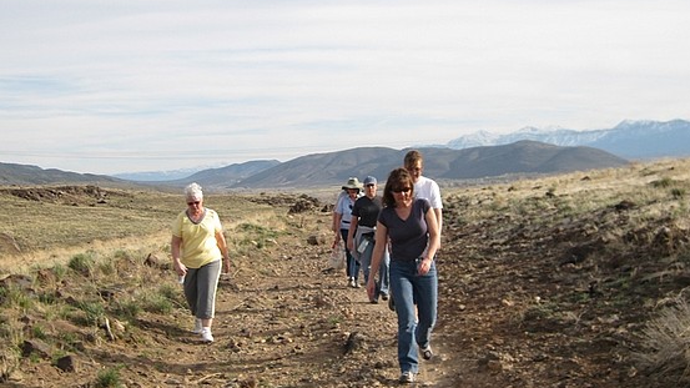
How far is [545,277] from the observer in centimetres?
1092

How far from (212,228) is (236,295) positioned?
4281mm

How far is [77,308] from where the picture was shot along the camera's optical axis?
30.5 feet

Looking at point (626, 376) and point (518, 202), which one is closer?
point (626, 376)

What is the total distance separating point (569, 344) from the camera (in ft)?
24.3

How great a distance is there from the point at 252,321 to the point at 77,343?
2927 millimetres

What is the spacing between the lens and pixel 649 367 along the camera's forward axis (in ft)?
20.4

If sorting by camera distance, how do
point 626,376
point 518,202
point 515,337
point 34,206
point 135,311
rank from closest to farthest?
point 626,376, point 515,337, point 135,311, point 518,202, point 34,206

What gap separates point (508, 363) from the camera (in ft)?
23.7

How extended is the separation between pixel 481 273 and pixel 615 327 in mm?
5231

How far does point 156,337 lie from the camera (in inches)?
357

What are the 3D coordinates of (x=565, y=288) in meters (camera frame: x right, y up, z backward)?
(2.82, -1.21, -9.82)

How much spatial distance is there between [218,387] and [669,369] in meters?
4.02

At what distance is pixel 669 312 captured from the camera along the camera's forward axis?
6.99 meters

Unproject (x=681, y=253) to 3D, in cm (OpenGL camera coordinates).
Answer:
(408, -73, -935)

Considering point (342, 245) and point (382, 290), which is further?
point (342, 245)

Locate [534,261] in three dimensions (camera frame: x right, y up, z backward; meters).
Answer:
(3.12, -1.11, -12.61)

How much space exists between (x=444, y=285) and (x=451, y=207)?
1922 cm

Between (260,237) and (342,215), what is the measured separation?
10120 millimetres

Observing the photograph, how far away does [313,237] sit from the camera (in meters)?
22.8

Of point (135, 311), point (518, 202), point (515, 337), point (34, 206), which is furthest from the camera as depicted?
point (34, 206)

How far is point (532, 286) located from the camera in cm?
1063

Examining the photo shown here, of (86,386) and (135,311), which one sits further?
(135,311)
